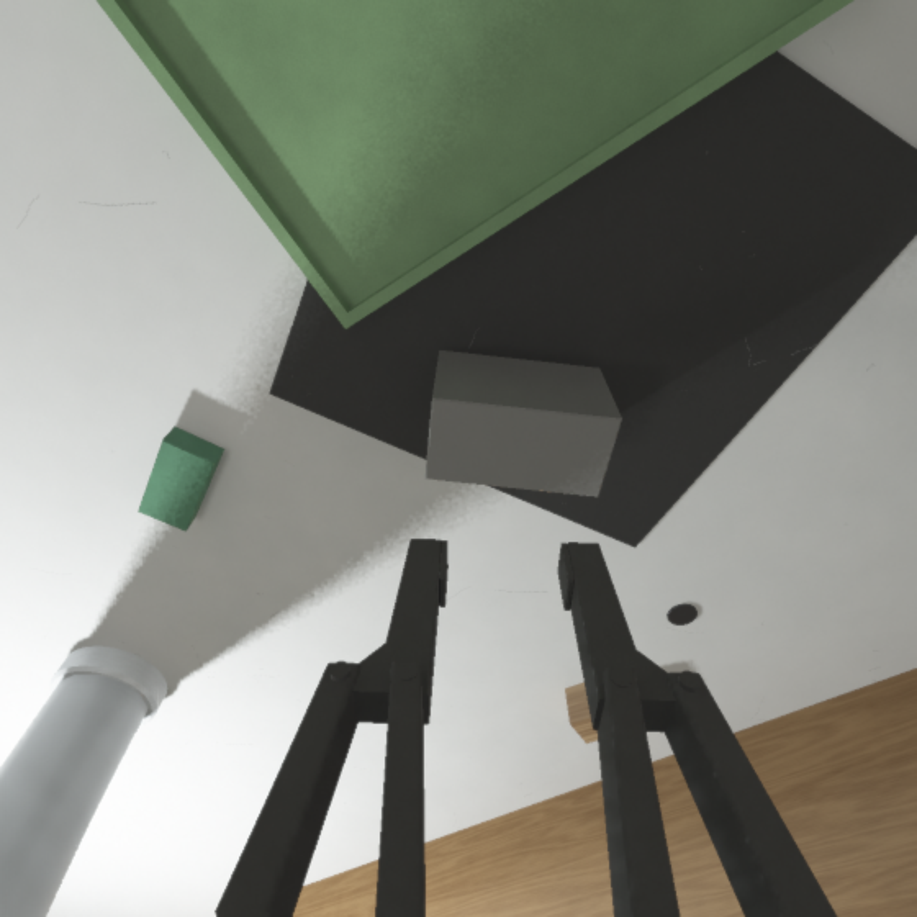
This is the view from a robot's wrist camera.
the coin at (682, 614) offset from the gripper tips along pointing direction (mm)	182
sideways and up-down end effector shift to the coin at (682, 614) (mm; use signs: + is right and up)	+155, -217
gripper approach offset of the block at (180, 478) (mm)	162
